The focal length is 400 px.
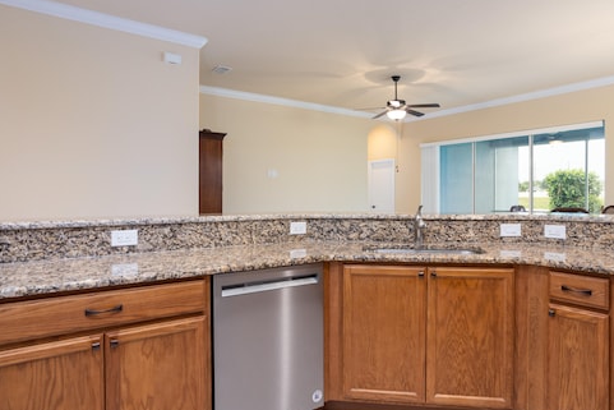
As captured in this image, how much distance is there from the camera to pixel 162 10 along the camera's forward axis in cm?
341

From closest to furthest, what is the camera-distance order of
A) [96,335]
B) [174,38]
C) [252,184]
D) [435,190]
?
[96,335] < [174,38] < [252,184] < [435,190]

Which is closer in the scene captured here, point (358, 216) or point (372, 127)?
point (358, 216)

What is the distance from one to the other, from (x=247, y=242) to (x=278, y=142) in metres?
4.26

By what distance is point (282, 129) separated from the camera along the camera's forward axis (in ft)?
21.4

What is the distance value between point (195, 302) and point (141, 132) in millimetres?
2482

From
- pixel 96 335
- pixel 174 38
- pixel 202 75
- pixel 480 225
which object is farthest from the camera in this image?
pixel 202 75

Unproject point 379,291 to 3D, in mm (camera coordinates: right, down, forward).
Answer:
(379, 448, 2058)

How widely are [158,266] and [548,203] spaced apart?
6.17 m

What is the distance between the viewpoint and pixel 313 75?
5189mm

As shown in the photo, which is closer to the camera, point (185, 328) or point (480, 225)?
point (185, 328)

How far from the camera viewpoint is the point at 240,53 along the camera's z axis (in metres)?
4.40

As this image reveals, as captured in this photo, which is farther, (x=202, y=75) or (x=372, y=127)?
(x=372, y=127)

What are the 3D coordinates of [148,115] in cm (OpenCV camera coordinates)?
(-145, -82, 375)

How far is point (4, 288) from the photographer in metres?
1.40

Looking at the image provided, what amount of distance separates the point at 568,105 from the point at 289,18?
14.5ft

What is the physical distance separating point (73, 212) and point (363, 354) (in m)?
2.72

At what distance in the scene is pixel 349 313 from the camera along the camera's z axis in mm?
2085

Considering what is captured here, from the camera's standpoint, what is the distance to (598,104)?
5283mm

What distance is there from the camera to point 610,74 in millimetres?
4971

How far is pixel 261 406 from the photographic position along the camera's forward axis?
1.91 m

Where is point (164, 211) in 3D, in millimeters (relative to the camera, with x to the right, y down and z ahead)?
(-1353, 61, 3882)

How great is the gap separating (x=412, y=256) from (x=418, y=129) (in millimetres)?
6162
